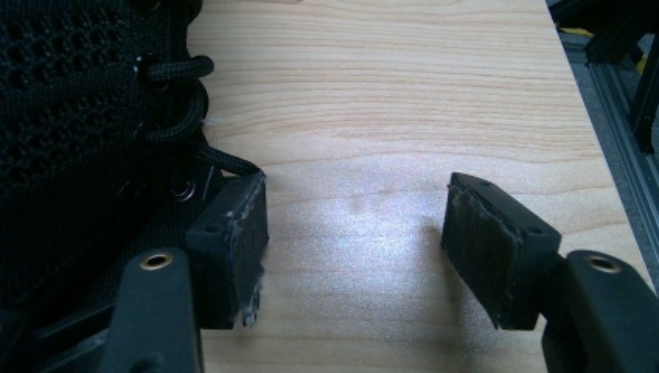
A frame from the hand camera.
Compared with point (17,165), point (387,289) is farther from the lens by 3.7 centimetres.
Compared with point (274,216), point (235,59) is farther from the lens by 3.5 centimetres.
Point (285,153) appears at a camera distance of 12.3 centimetres.
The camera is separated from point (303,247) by 10.6 centimetres.
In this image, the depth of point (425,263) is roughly 10.4 centimetres.
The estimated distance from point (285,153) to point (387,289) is 5.9 centimetres.
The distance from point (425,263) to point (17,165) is 10.1 centimetres.
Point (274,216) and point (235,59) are 7.8 centimetres apart.
